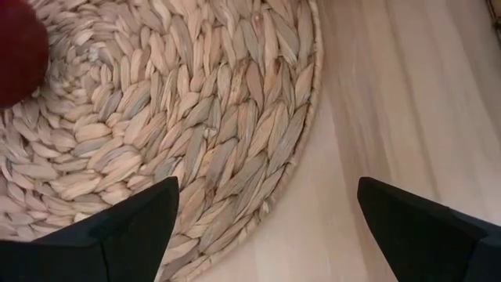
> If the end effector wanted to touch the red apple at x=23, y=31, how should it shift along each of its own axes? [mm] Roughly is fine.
Left 177 mm, up 67 mm, forward 104 mm.
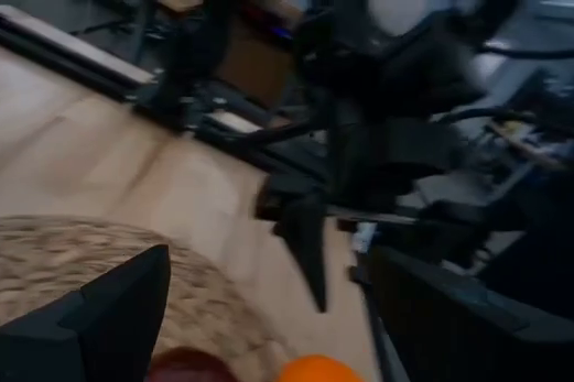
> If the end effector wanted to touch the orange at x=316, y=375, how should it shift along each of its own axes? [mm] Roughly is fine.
Right 42 mm, down 145 mm, forward 96 mm.
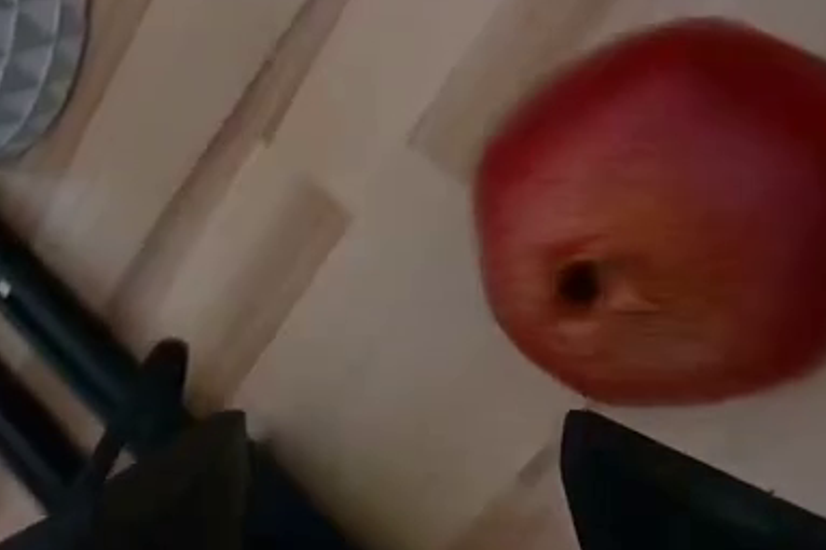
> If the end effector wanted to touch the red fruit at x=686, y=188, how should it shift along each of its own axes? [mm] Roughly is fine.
Right 58 mm, up 33 mm, forward 45 mm.
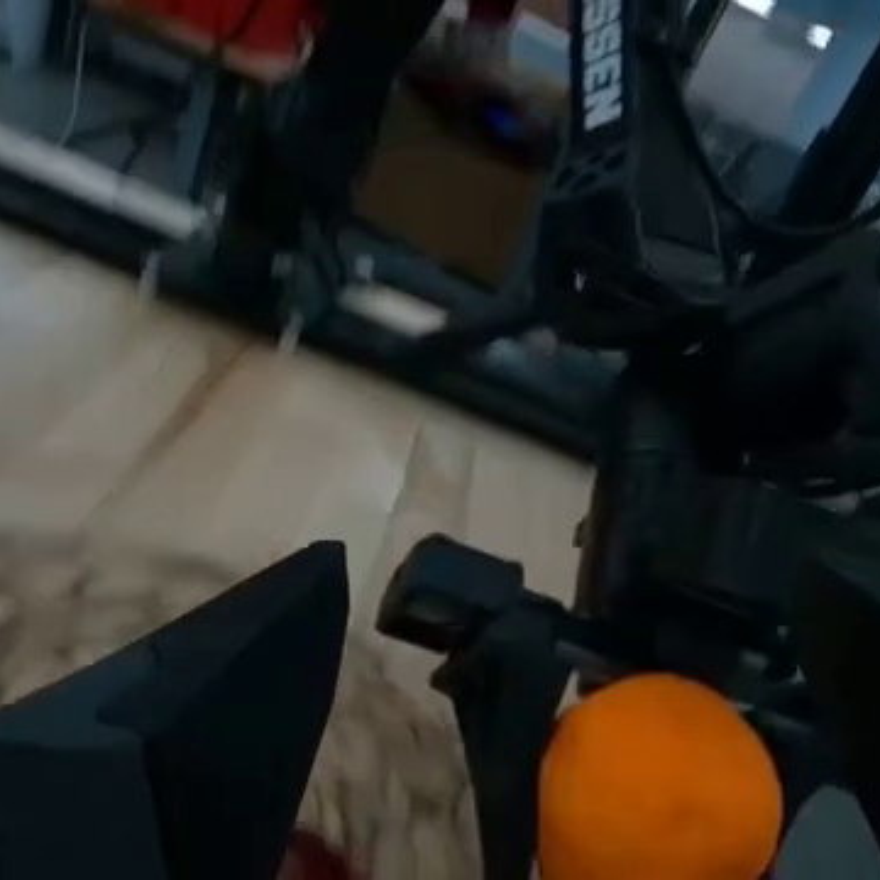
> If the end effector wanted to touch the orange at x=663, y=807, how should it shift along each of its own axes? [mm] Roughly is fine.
Right 29 mm, down 98 mm, forward 60 mm.
